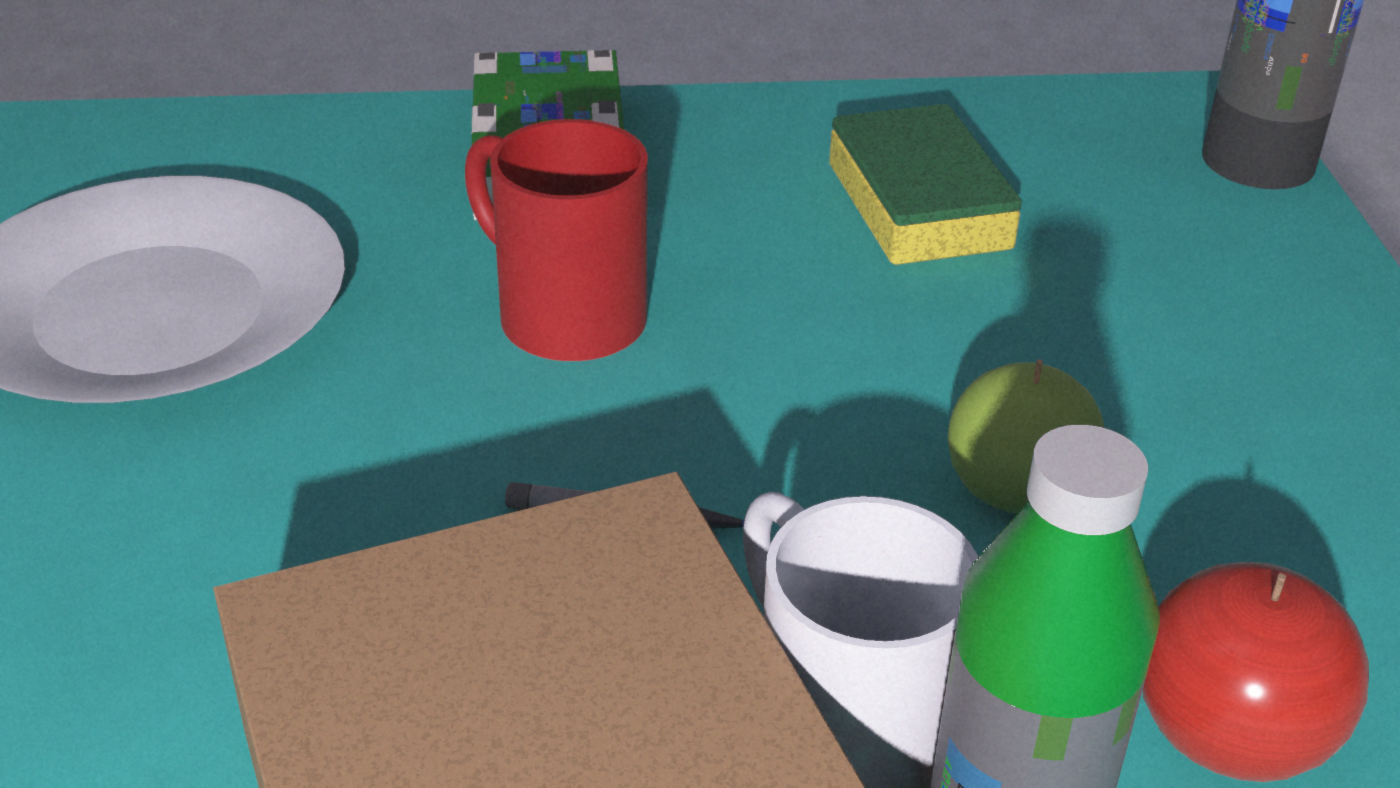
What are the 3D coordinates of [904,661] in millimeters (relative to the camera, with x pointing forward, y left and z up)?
(530, -63, -83)

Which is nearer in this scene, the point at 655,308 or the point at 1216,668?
the point at 1216,668

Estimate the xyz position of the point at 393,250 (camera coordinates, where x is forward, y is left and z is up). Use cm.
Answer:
(84.0, 15.0, 7.0)

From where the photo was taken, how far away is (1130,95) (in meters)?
0.979

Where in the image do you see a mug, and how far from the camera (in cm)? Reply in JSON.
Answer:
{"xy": [865, 596], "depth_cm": 60.5}

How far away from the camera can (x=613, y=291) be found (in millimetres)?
756

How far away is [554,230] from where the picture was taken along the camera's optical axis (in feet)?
2.393

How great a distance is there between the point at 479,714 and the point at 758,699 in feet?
0.277

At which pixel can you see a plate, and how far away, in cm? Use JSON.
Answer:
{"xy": [158, 286], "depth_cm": 80.5}

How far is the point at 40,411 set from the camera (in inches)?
29.01

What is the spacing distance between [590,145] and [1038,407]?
243 millimetres

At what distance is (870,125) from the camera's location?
88.8cm

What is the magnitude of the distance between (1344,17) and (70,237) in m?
0.630

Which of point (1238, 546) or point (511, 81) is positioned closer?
point (1238, 546)

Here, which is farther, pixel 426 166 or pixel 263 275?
pixel 426 166

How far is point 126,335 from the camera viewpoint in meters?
0.774

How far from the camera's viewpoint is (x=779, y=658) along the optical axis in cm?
53.6

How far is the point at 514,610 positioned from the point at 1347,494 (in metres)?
0.367

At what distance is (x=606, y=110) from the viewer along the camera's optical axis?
0.891 metres
